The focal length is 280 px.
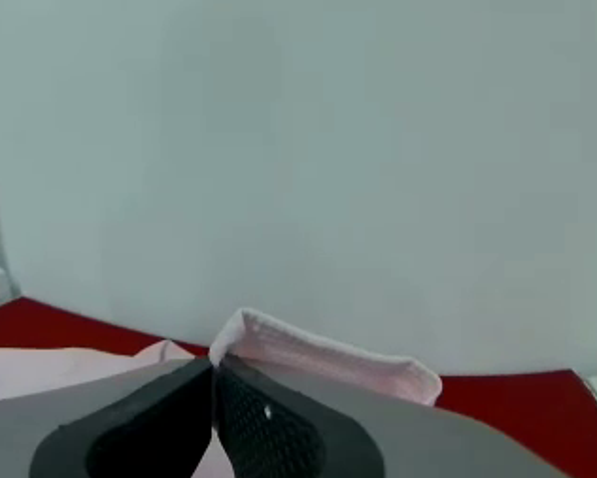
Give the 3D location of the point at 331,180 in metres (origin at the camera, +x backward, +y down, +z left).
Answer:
(-0.353, -0.071, -0.042)

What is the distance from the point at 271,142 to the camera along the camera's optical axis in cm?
35.4

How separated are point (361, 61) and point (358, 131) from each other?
0.085 meters

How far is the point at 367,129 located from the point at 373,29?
123mm

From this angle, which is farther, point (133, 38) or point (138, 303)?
point (138, 303)

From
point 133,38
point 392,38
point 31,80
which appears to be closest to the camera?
point 392,38

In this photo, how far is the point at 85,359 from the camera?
0.341 metres

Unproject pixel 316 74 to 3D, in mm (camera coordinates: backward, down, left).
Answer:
(-324, -199, -30)

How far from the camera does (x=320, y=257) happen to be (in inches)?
14.83

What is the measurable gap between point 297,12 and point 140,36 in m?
0.254

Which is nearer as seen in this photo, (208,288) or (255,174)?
(255,174)

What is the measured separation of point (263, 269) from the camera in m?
0.396

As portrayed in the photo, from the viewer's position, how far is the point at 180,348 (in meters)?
0.402

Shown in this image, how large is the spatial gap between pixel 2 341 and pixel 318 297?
1.993 feet

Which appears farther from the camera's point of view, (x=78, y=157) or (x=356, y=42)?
(x=78, y=157)

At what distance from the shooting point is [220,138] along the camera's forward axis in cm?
36.3

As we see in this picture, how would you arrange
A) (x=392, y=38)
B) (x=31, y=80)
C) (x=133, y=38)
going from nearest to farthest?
(x=392, y=38) → (x=133, y=38) → (x=31, y=80)

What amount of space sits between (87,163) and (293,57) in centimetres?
40.3

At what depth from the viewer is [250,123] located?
35.2 centimetres

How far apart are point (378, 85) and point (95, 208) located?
0.500 meters

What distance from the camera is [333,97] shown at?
0.329 m

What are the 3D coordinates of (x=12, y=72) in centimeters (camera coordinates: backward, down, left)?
(-40.2, -41.9, 68.0)

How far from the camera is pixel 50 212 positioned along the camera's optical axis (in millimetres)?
463
